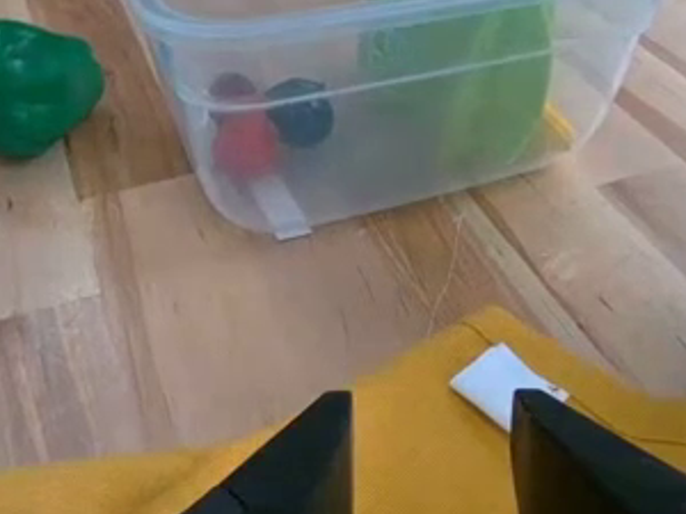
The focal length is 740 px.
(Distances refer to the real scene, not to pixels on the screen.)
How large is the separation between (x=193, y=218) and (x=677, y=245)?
6.63 inches

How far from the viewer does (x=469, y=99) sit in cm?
23.9

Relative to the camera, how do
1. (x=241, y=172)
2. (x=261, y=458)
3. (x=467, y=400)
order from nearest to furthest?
(x=261, y=458) → (x=467, y=400) → (x=241, y=172)

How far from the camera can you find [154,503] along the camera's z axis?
15.2 cm

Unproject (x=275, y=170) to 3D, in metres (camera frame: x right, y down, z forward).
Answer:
(-0.021, -0.027, 0.236)

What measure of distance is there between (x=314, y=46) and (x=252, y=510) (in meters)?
0.16

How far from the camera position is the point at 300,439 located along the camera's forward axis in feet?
0.29

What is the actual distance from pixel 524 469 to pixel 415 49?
0.15 m

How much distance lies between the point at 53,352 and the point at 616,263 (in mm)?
180

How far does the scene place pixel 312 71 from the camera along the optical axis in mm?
211

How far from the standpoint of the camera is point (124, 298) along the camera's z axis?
0.23m

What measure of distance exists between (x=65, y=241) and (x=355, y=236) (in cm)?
9.7

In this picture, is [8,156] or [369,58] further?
[8,156]

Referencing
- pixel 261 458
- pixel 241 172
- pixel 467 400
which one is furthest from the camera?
pixel 241 172

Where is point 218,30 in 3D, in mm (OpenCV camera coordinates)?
(-31, -56, 190)

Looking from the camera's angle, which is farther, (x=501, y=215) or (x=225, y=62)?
(x=501, y=215)

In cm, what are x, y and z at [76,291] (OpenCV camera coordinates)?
(-8.3, 1.1, 23.6)

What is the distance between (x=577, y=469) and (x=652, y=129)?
0.877 ft

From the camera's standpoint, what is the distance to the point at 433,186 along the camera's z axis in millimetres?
264

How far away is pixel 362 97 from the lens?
0.22 m

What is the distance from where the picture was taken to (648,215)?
0.886 feet

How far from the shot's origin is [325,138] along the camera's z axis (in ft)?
0.76
